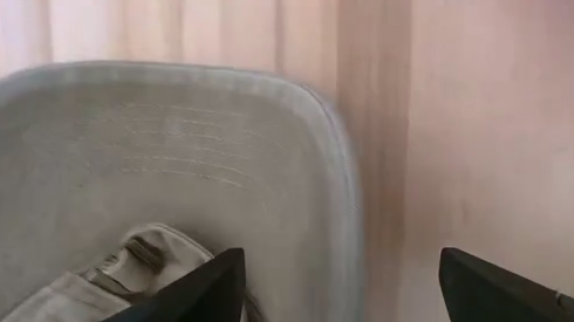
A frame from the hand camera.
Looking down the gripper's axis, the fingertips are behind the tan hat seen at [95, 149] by 5.1 centimeters.
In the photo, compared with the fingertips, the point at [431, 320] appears lower.
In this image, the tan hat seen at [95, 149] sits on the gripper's left.
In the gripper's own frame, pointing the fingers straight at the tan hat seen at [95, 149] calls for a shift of 9.6 centimeters left and 2.4 centimeters up.
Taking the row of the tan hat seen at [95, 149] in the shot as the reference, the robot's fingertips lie below it.
